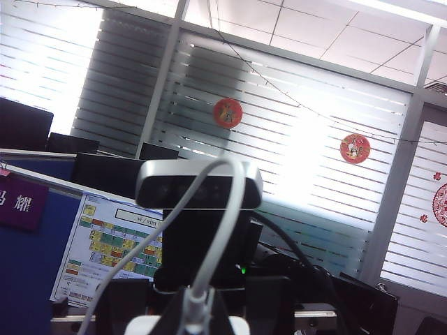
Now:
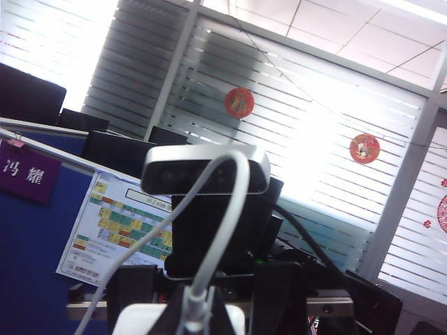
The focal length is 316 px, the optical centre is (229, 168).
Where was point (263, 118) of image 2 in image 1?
[253, 126]
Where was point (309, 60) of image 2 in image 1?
[293, 66]
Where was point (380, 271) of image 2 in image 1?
[382, 270]
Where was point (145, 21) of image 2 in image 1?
[129, 41]
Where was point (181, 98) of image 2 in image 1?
[170, 113]
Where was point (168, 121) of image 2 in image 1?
[158, 136]
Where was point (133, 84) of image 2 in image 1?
[121, 102]
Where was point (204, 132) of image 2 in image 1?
[195, 145]
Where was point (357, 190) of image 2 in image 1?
[352, 191]
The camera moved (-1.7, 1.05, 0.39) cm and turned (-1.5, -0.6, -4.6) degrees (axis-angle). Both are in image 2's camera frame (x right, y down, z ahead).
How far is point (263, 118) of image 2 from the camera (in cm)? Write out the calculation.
Same point in image 1: (253, 126)
Lens distortion: small
With the camera's turn undone = (253, 126) rotated by (1.5, 0.6, 4.6) degrees = (260, 120)
Parallax in x = 260 - 263 = -3 px, too small to triangulate
Depth by eye ≈ 182.8 cm
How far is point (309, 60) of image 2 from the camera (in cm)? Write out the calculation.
Same point in image 1: (293, 66)
Lens distortion: small
With the camera's turn undone = (293, 66) rotated by (1.5, 0.6, 4.6) degrees = (305, 62)
Parallax in x = 305 - 309 = -4 px, too small to triangulate
Depth by eye ≈ 183.2 cm
